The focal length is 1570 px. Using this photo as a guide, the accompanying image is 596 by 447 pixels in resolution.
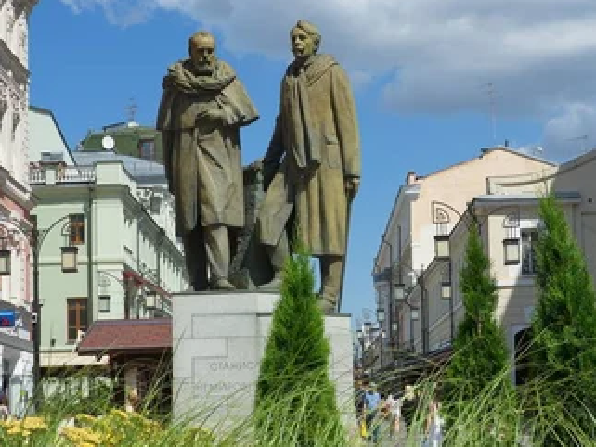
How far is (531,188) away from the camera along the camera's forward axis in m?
56.6

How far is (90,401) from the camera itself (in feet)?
22.2

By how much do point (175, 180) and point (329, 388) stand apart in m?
6.54

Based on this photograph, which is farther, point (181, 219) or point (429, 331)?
point (429, 331)

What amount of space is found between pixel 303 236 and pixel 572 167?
39.8m

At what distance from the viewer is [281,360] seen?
10366mm

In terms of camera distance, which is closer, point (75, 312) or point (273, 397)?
point (273, 397)

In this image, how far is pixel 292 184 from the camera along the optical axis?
529 inches

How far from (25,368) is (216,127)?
32.3 meters

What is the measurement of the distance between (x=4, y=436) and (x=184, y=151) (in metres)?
7.61

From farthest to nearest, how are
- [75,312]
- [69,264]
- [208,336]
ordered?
[75,312] → [69,264] → [208,336]

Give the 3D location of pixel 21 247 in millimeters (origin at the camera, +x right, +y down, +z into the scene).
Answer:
(-9072, 790, 51281)

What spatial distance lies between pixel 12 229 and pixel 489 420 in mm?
44771

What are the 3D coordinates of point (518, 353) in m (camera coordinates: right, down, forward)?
(1.20, 0.70, 8.52)

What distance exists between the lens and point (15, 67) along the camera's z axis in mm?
51316

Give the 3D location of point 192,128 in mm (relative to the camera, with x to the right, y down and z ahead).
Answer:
(-888, -794, 13167)

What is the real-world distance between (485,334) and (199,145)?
3.96 meters

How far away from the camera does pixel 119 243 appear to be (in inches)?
2837

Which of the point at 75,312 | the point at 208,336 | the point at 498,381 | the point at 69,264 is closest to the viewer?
the point at 498,381

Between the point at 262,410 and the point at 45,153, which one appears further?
the point at 45,153

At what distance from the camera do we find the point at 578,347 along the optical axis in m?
9.03

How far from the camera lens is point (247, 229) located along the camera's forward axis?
13.9m

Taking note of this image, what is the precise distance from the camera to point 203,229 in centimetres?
1335
